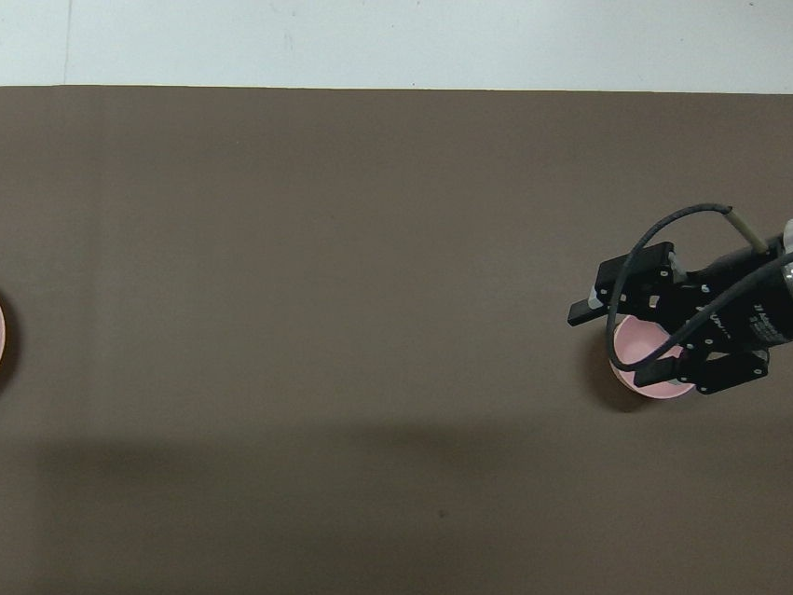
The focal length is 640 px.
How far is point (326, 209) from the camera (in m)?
0.905
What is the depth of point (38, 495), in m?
0.837
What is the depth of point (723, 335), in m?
0.496
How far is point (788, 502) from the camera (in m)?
0.855
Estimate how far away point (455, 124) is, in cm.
92.9
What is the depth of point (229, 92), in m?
0.928
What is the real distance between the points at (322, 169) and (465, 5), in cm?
34.0
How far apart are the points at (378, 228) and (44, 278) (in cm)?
47.1
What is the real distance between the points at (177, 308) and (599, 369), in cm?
59.0
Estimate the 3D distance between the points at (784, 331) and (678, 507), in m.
0.498
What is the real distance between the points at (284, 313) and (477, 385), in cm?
28.4
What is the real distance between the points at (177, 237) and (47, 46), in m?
0.352
